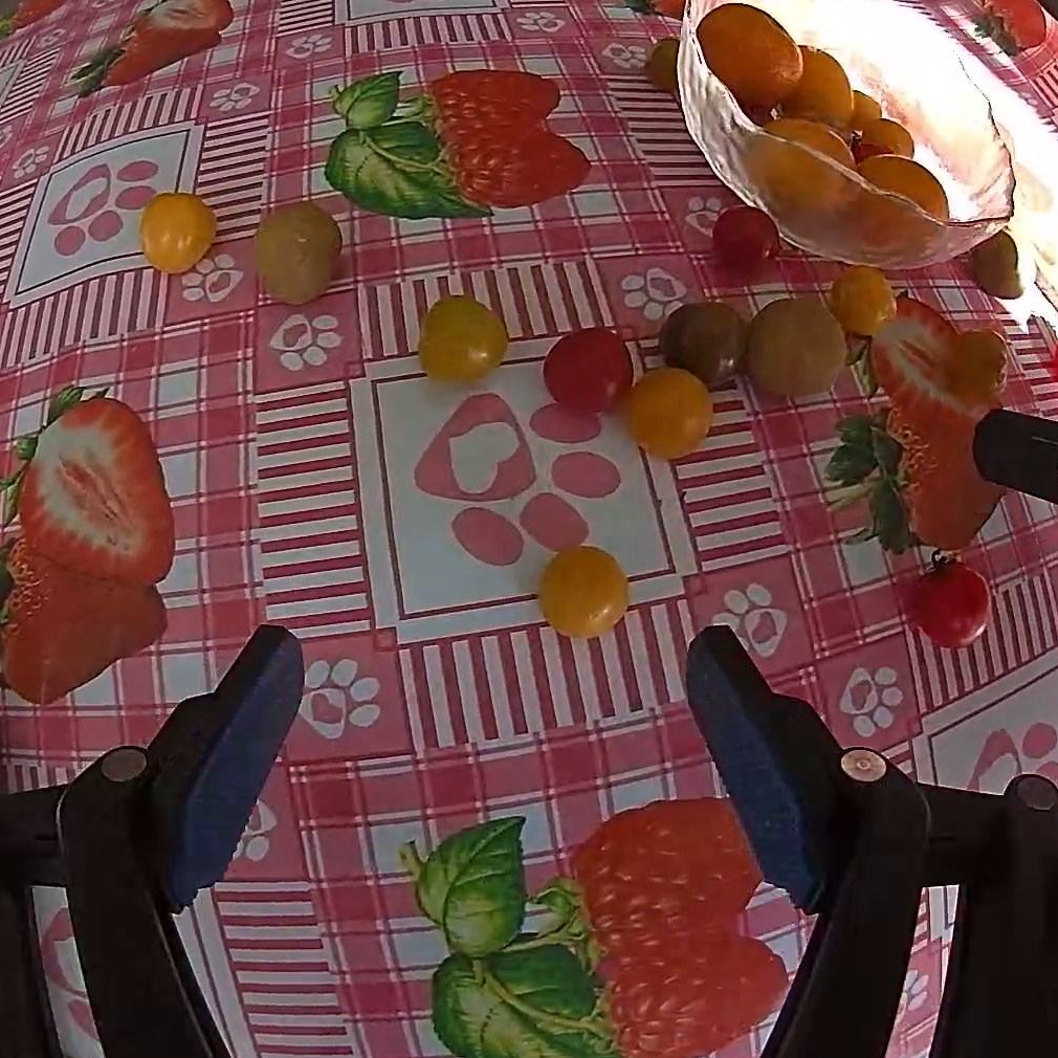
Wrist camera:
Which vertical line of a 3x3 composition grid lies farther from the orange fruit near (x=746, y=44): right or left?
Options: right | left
left
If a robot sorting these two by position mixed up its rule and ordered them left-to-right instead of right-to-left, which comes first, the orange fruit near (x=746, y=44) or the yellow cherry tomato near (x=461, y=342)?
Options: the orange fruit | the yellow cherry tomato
the yellow cherry tomato
